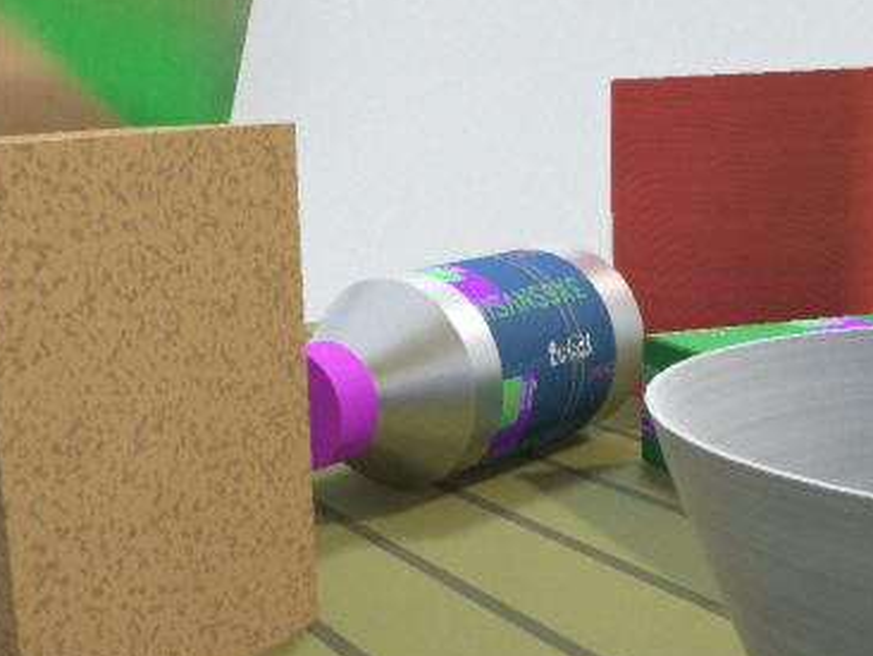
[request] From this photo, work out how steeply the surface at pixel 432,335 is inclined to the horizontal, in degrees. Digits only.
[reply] 58
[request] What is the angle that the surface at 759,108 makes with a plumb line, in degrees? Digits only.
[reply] 0
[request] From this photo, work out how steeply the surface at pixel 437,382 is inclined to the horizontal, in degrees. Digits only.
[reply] 80
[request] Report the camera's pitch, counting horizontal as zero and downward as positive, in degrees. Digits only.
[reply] 10
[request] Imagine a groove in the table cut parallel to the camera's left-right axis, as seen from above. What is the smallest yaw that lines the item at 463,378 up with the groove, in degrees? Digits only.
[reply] 52
